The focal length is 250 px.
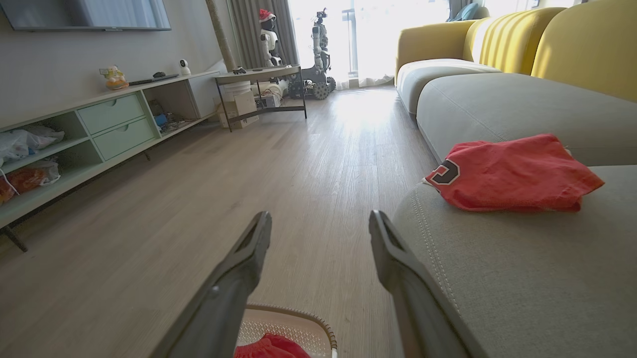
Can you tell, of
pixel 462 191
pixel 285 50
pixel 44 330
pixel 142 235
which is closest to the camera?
pixel 462 191

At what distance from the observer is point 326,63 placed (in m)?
3.335

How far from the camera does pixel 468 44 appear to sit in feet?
7.458

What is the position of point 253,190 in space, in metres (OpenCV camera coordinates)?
(-0.333, 0.060, 1.284)

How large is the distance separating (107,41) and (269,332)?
95.06 inches

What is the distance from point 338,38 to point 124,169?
10.770 feet

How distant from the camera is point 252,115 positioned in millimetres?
2449

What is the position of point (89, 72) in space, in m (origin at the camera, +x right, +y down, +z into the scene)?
(-1.611, -0.757, 1.691)

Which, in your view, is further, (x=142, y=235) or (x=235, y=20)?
(x=235, y=20)

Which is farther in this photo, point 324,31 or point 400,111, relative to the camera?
point 324,31

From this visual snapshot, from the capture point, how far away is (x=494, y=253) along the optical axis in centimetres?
29.4

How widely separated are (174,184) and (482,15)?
3453mm

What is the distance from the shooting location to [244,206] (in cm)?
114.8

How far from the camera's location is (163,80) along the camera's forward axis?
1.977 m

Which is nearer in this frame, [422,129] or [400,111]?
[422,129]

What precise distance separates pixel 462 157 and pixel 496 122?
1.544 ft

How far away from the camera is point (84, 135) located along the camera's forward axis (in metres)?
1.320

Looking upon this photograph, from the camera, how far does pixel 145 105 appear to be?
1.639 m

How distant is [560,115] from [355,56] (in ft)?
11.596

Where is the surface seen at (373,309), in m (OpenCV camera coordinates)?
(0.144, 0.333, 0.628)

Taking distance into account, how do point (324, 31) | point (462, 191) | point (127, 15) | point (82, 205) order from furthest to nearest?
point (324, 31) → point (127, 15) → point (82, 205) → point (462, 191)

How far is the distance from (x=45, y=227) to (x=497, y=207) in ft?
6.178

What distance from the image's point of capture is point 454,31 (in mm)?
2387
